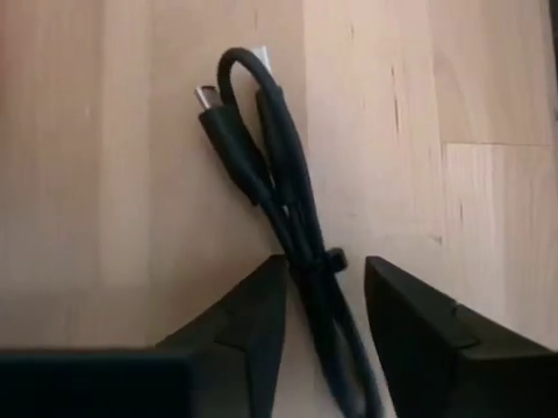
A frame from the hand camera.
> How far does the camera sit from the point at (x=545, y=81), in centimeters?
13.6
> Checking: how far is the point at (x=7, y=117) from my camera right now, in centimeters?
10.5
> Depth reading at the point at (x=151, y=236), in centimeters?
10.5
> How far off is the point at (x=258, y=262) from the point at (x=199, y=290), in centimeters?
1.8
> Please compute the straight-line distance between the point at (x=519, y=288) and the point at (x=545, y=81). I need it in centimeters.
7.8
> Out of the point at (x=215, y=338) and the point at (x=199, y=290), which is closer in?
point at (x=215, y=338)
